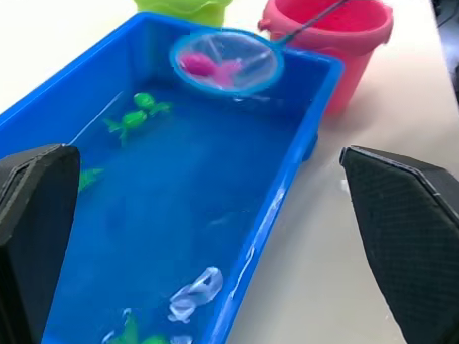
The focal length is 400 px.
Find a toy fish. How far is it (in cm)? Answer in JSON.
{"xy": [144, 99], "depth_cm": 36.9}
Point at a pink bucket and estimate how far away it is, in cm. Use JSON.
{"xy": [361, 38], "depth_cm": 30.1}
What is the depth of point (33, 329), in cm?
6.8
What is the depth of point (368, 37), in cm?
30.1
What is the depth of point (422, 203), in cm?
6.8
